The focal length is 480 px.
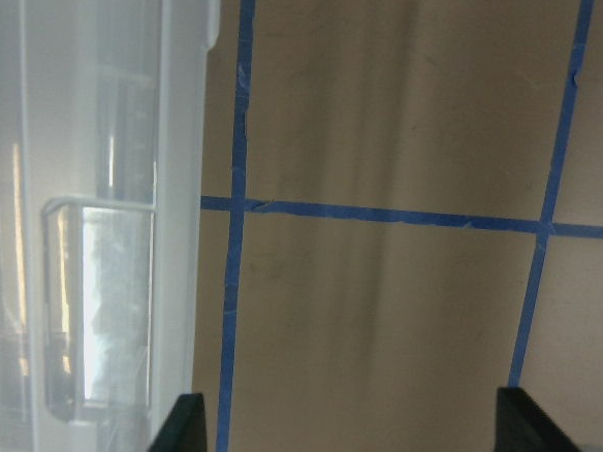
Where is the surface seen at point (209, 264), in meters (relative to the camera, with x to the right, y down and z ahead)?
(-0.069, 0.029, 0.361)

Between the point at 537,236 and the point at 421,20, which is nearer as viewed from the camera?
the point at 421,20

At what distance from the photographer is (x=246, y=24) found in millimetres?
326

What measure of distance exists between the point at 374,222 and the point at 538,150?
135 mm

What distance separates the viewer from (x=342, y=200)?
13.99 inches

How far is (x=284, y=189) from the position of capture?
35.1 centimetres

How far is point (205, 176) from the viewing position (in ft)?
1.138

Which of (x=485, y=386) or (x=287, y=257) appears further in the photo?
(x=485, y=386)

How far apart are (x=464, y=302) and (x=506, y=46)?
195 mm

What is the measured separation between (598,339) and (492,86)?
0.755ft

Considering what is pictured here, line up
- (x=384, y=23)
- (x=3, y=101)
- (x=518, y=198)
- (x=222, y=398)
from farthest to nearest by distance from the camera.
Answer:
(x=222, y=398)
(x=518, y=198)
(x=384, y=23)
(x=3, y=101)

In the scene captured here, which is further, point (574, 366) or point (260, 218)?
point (574, 366)

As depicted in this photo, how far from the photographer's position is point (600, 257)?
14.76 inches

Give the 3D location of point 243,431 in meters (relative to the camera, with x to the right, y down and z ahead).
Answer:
(-0.048, 0.169, 0.393)

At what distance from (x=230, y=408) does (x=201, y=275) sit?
0.377 feet

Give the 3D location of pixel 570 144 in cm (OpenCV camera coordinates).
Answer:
(20.3, -6.1, 35.4)

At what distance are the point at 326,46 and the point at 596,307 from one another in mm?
300

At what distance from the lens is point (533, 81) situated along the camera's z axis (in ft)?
1.124

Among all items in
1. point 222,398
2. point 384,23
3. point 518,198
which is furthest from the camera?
point 222,398

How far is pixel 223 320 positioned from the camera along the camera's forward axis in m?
0.371

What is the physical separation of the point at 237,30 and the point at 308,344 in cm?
23.8

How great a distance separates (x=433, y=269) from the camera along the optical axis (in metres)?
0.371

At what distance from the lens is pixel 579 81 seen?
344mm
